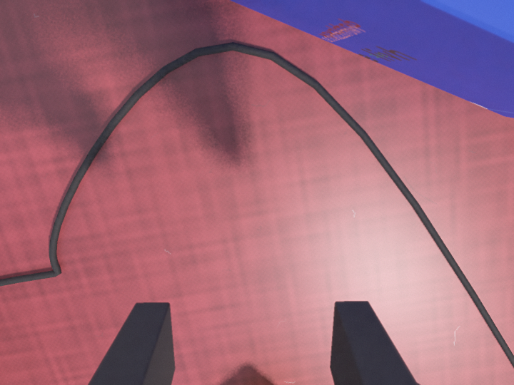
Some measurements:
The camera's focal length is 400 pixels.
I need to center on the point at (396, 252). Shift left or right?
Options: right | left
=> right
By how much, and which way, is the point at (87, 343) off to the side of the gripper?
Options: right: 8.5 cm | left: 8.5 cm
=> left: 8.5 cm
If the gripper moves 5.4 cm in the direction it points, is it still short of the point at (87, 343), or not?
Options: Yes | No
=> Yes
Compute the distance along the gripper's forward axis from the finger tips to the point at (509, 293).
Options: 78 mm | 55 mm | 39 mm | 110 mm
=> 78 mm
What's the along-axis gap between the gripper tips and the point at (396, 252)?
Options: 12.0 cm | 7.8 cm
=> 7.8 cm
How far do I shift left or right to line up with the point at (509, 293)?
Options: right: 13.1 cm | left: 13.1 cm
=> right: 13.1 cm
